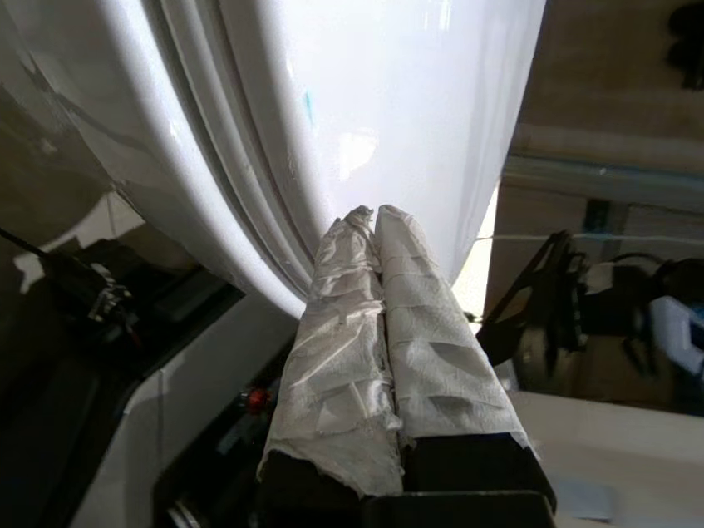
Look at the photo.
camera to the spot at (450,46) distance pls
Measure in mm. 240 millimeters
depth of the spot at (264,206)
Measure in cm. 17.5 centimeters
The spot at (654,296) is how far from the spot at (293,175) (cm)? 54.6 centimeters
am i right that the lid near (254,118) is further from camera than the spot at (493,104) No
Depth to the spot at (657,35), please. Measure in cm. 131.5 centimeters
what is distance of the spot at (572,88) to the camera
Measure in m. 1.432 meters
